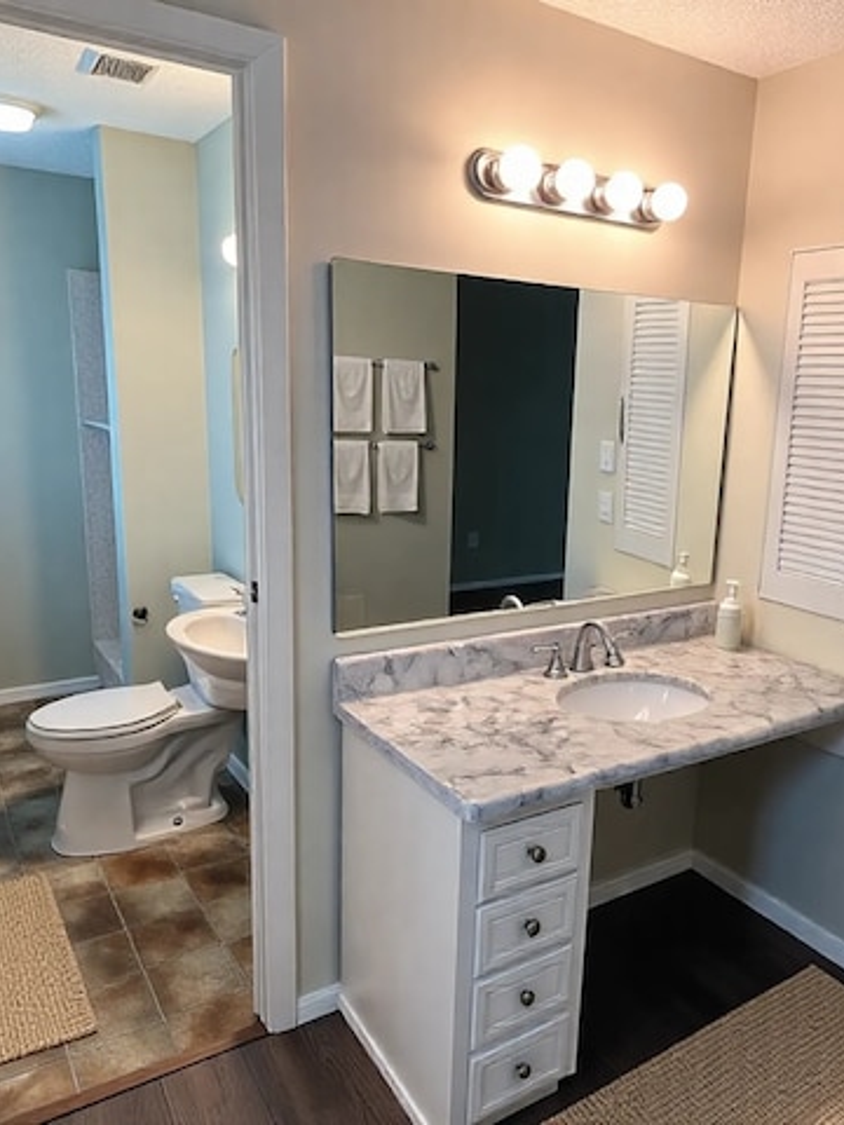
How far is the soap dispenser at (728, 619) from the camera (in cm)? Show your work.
Opposite edges: (731, 579), (727, 651)
Physical span ~ 20.7 cm
Span in pixels = sqrt((731 - 727)**2 + (651 - 579)**2) = 72 px
Focal length ~ 860 px
Depth = focal length * physical span / span in pixels = 860 * 20.7 / 72 = 247.2 cm
